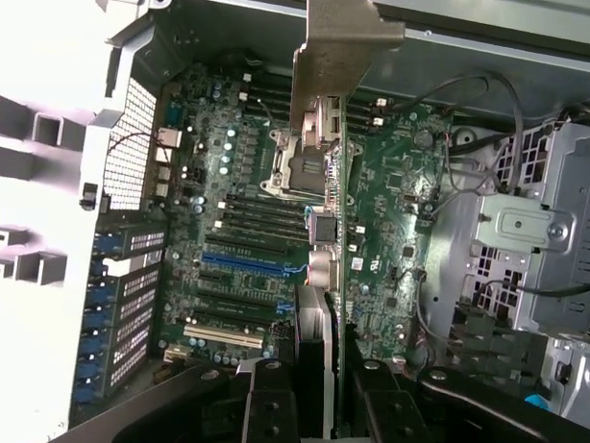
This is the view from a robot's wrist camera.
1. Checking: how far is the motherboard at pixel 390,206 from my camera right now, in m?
About 0.418 m from the camera.
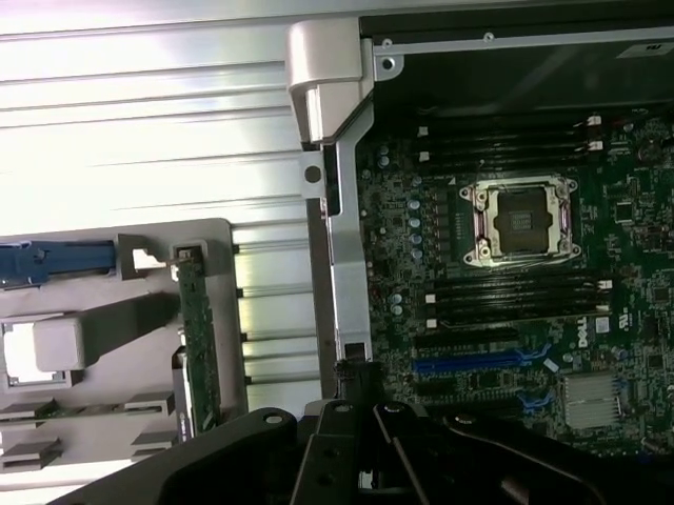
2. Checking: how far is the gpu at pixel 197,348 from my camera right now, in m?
About 0.308 m from the camera.
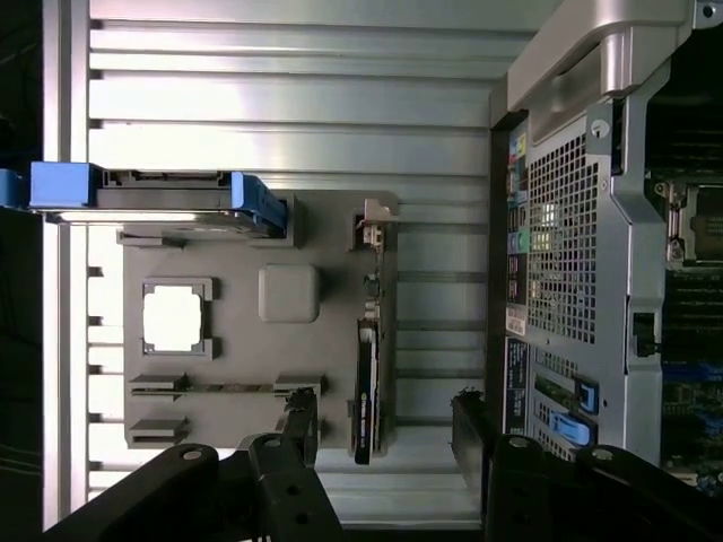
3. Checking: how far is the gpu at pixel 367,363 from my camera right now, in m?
About 0.284 m from the camera.
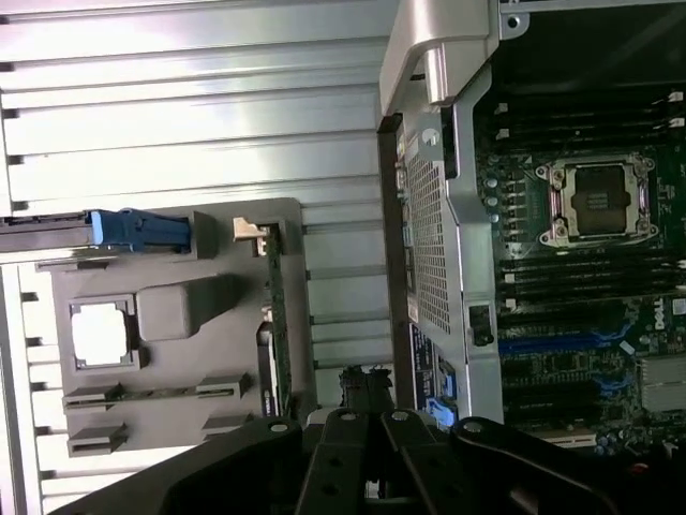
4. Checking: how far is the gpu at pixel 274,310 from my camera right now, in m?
About 0.293 m from the camera.
